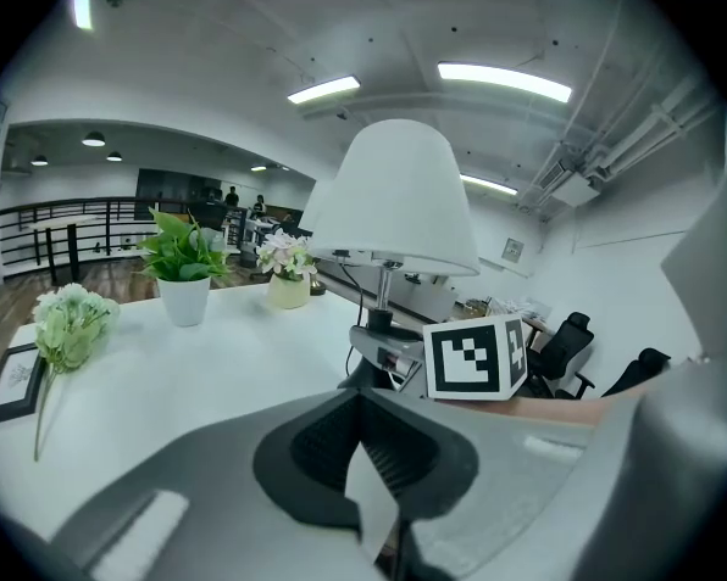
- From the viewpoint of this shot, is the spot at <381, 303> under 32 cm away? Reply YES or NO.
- YES
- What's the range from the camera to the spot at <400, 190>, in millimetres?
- 147 mm
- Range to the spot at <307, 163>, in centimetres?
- 364.3 cm
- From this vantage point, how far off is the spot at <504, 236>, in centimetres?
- 386.7 cm
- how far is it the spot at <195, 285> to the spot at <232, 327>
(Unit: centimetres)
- 11.0 cm
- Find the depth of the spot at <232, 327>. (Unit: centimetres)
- 31.8 cm
